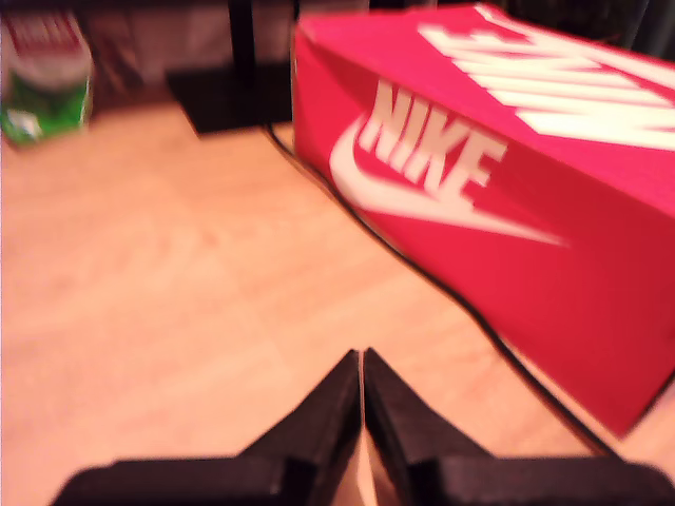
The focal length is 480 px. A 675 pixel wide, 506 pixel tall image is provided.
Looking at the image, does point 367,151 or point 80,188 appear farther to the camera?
point 80,188

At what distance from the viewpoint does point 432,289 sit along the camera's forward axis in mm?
309

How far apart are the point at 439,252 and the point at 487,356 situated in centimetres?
7.2

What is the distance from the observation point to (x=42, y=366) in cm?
24.9

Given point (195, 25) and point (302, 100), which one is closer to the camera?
point (302, 100)

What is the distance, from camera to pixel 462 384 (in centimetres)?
25.3

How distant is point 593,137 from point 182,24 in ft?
1.623

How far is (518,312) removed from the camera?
0.262 m

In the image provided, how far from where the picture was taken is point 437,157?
28.5 centimetres

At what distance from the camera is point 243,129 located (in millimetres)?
477

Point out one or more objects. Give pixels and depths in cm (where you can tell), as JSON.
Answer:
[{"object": "dark cable", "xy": [422, 269]}, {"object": "red shoebox", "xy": [506, 201], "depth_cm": 24.8}]

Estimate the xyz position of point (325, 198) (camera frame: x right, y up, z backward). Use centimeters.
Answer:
(-2.0, 5.2, -38.7)

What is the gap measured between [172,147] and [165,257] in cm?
16.8

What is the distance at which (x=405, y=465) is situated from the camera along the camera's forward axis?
0.076 meters

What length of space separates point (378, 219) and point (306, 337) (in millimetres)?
115

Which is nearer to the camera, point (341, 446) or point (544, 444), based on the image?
point (341, 446)

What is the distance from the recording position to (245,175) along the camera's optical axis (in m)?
0.411

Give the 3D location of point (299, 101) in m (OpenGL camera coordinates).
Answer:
(-0.042, 0.134, -0.398)
